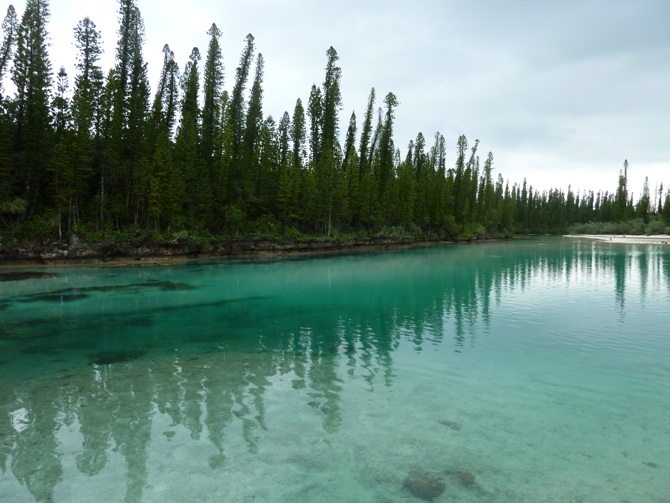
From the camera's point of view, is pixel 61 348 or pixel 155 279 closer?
pixel 61 348

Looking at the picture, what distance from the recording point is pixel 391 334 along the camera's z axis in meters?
10.9

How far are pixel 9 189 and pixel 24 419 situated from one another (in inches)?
1133

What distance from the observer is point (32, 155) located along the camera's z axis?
2908 centimetres

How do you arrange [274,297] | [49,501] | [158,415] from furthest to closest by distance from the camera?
[274,297], [158,415], [49,501]

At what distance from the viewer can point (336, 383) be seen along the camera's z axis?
23.9ft

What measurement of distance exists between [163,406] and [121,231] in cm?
3010

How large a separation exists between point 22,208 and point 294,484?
31.4 metres

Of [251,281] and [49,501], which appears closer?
[49,501]

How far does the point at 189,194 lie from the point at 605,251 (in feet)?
163

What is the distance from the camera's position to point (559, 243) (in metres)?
68.1

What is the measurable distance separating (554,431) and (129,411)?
21.5 feet

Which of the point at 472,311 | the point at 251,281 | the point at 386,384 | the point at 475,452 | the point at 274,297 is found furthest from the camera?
the point at 251,281

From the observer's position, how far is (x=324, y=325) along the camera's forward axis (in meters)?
12.2

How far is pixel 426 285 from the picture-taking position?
20.6 metres

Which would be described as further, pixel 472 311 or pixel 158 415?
pixel 472 311

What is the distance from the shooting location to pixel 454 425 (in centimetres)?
568

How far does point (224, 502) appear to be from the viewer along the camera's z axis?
3.99 metres

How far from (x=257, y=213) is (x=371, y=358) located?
38137mm

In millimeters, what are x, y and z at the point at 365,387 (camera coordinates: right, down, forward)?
(579, 2580, 7102)

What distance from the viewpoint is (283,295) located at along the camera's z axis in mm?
17766

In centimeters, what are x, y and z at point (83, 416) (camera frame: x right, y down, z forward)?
(-392, 257, 580)

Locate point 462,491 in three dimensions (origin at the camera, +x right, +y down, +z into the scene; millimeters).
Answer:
(1437, 2703, 4211)
